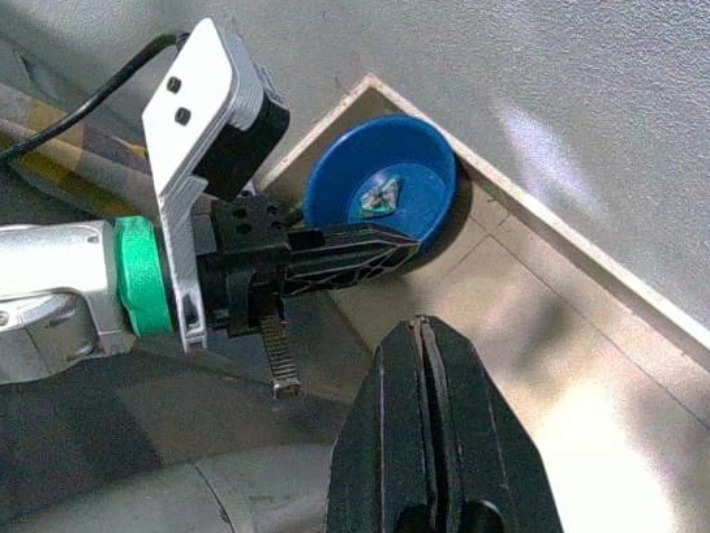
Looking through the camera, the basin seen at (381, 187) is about 100.8 cm away.
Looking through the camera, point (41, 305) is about 20.8 cm away.
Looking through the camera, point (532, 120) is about 54.6 cm away.
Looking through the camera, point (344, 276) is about 27.6 cm away.
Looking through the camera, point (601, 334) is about 78.0 cm away.
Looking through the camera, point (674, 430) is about 69.7 cm away.
